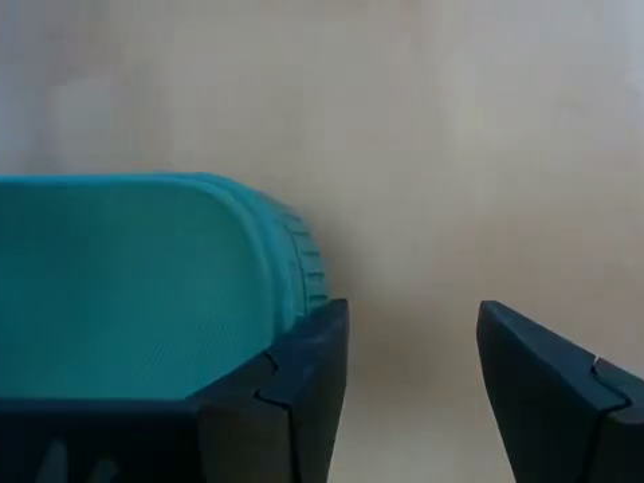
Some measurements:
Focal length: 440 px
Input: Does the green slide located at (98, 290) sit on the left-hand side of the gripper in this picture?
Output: yep
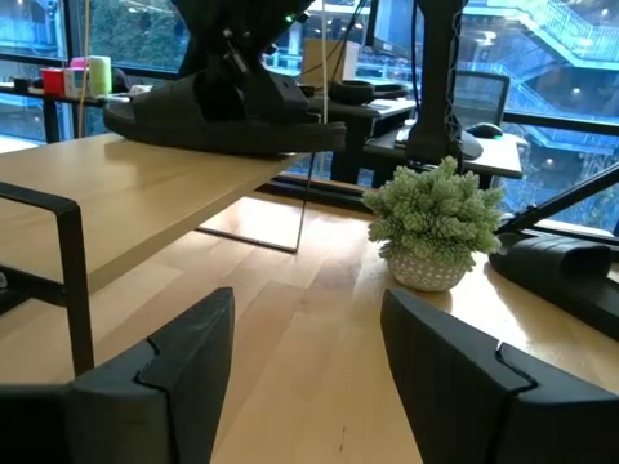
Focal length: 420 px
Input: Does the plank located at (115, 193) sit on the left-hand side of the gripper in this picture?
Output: yep
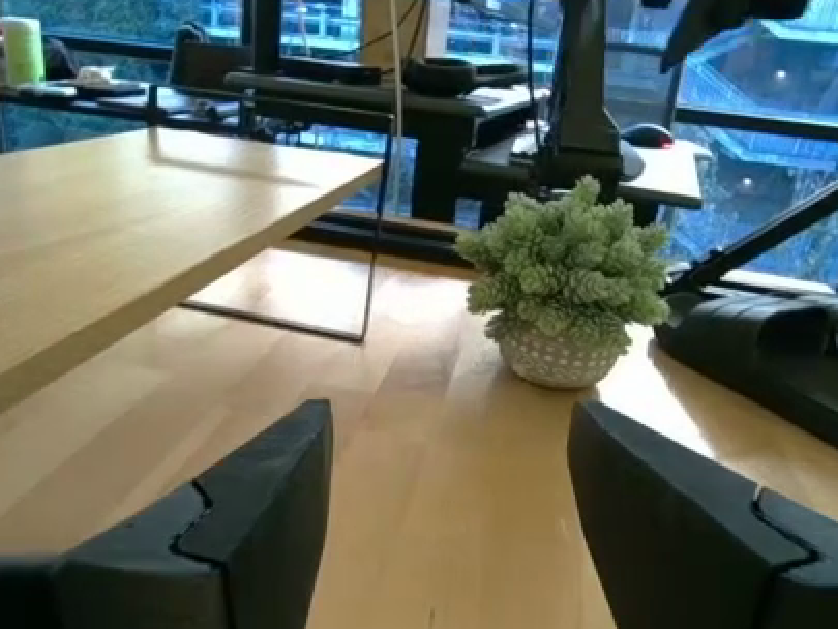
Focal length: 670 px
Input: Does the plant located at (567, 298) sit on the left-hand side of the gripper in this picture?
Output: nope
